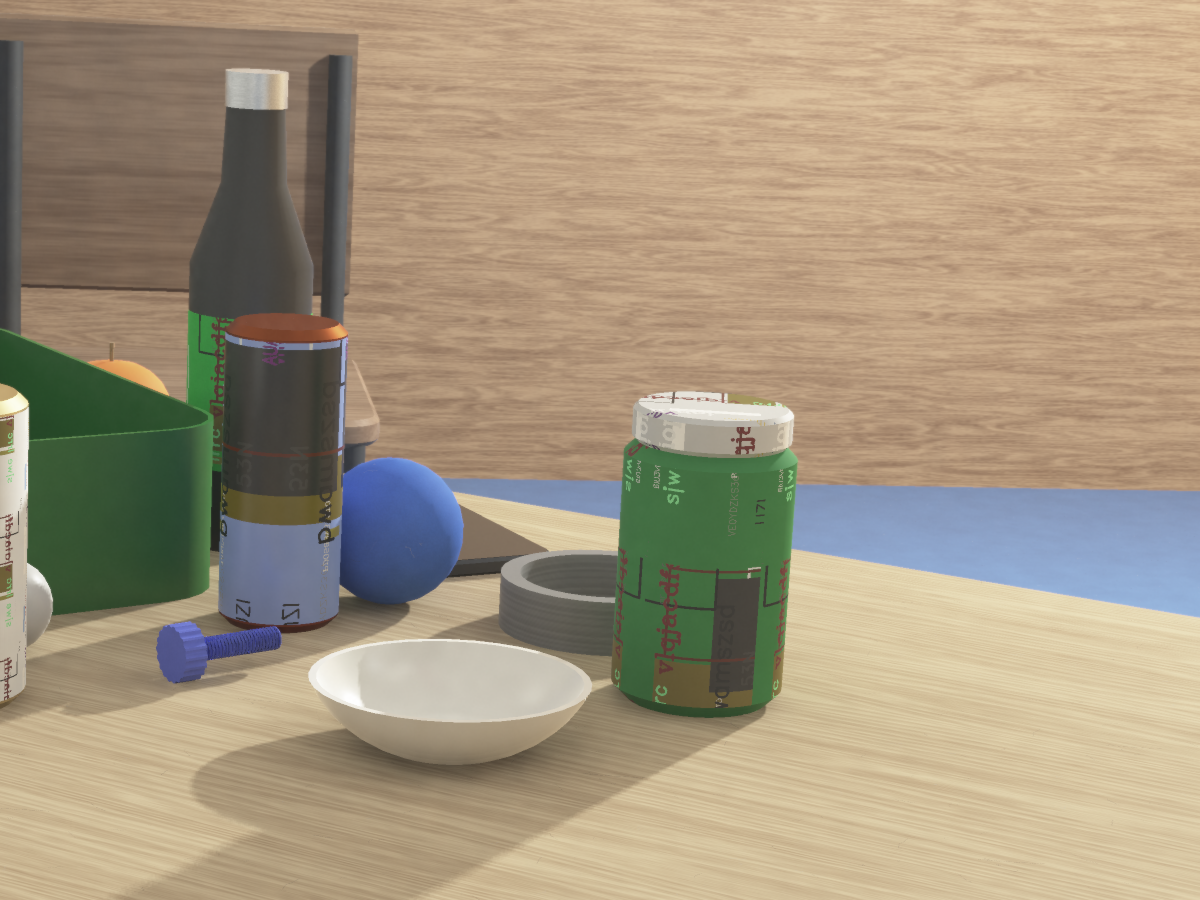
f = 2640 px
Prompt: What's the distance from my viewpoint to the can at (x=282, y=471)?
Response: 113.0 cm

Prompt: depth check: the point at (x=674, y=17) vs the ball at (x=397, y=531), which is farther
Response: the point at (x=674, y=17)

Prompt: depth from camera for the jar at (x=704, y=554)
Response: 104.3 cm

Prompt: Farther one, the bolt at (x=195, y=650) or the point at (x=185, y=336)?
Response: the point at (x=185, y=336)

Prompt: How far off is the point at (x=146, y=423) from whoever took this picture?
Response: 126.7 cm

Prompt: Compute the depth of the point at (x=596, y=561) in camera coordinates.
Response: 122.0 cm

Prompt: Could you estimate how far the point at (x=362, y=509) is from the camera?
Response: 117.3 cm

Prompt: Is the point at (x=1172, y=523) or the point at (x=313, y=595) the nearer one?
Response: the point at (x=313, y=595)

